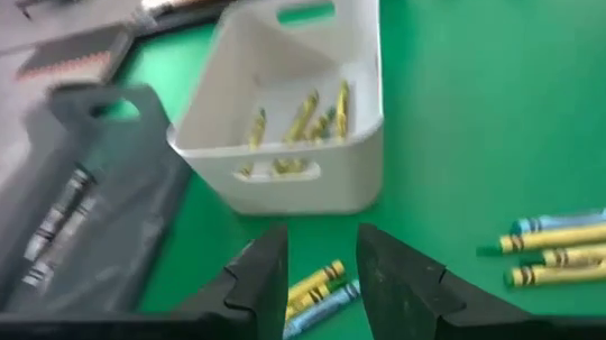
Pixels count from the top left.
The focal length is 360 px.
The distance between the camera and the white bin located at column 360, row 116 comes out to 32 centimetres.
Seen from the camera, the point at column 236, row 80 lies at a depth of 33 centimetres.
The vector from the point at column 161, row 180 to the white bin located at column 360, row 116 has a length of 18 centimetres.
